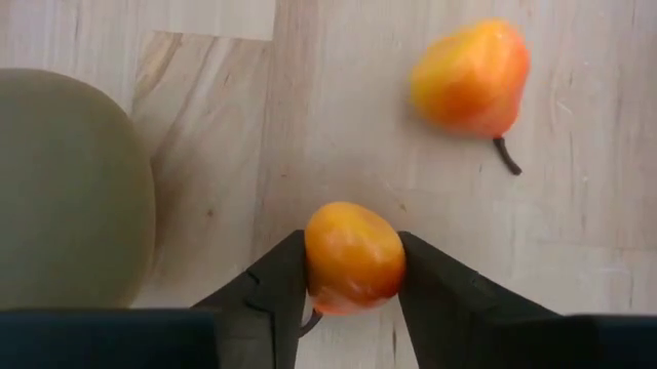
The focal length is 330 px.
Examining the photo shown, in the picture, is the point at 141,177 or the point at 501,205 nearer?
the point at 141,177

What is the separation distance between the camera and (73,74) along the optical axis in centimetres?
11.5

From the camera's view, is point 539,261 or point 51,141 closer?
point 51,141

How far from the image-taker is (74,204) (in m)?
0.077

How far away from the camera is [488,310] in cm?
6.2

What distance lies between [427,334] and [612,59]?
0.371 feet

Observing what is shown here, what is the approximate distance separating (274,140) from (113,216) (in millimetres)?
53

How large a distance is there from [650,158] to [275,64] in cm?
13.3

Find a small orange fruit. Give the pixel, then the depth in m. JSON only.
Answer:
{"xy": [353, 255], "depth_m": 0.085}

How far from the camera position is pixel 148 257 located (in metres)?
0.094

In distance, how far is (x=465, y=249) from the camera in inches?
4.45

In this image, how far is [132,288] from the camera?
0.295 feet

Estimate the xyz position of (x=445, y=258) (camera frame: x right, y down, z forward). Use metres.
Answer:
(0.030, 0.018, 0.085)

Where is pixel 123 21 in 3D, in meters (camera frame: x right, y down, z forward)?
(-0.071, -0.059, 0.115)

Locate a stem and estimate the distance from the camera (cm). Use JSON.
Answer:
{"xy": [501, 150], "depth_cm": 11.3}

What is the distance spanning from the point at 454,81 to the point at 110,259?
10.1cm

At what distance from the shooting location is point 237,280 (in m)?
0.069

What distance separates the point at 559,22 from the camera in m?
0.114
